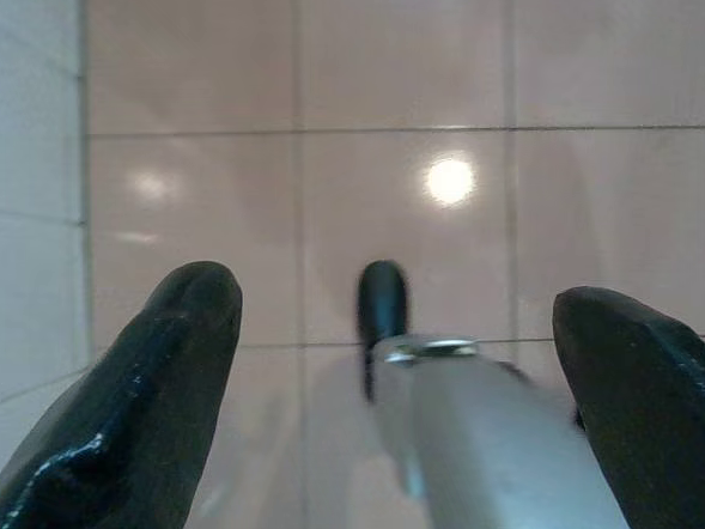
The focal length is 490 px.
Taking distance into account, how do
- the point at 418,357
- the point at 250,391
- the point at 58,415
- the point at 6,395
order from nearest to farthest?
the point at 58,415 < the point at 418,357 < the point at 6,395 < the point at 250,391

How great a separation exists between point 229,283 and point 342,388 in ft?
1.990

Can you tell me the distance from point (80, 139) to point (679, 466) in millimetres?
732

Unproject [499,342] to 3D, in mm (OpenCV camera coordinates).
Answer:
(202, 108, 664)

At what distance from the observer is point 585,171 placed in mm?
648

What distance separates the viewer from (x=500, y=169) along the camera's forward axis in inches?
25.60

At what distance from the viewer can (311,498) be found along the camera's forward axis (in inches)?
26.39

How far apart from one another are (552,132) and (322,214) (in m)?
0.329

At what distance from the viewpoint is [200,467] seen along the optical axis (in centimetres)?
8.2

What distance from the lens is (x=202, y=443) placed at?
0.269 ft

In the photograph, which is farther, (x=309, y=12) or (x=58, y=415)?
(x=309, y=12)

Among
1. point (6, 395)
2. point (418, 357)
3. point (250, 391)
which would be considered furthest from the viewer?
point (250, 391)

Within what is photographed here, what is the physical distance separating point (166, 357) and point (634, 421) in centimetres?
7.0

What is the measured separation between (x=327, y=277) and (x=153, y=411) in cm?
59.6

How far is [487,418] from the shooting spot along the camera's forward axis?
19.4 cm

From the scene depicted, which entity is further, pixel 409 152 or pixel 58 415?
pixel 409 152

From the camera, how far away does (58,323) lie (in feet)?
2.046

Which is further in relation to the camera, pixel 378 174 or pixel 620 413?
pixel 378 174

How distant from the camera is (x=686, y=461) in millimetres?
62

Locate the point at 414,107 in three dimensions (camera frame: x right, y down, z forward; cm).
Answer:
(8.3, -21.0, 65.0)

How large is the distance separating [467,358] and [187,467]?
23.2 centimetres

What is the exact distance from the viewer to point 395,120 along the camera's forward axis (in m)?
0.650

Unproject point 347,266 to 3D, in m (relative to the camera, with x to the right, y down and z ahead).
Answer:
(-0.006, 0.002, 0.656)
